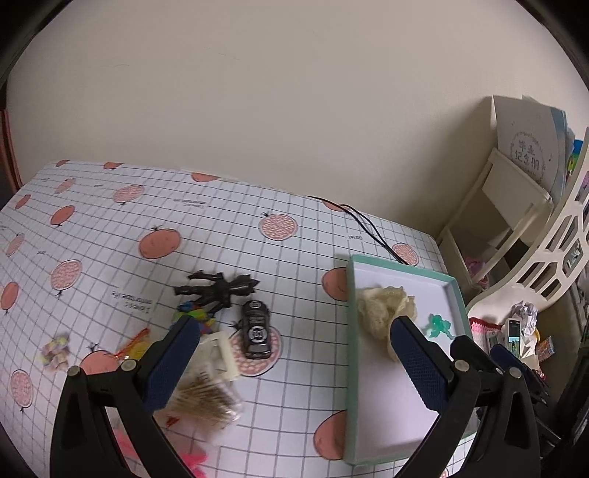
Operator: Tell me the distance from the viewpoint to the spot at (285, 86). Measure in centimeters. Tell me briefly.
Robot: It's 36.0 centimetres away.
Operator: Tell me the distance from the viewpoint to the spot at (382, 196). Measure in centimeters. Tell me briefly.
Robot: It's 51.9 centimetres away.
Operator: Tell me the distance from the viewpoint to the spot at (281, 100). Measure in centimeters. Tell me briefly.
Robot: It's 38.4 centimetres away.
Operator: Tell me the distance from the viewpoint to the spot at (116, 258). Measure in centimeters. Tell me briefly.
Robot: It's 26.6 centimetres away.
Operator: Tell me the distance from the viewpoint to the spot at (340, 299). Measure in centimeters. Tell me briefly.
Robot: It's 31.4 centimetres away.
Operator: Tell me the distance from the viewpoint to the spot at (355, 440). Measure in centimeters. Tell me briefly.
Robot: It's 16.3 centimetres away.
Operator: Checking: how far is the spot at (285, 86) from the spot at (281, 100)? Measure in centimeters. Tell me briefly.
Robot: Around 3.3 centimetres, point to point.
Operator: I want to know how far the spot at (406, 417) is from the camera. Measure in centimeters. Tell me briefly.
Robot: 20.6 centimetres from the camera.
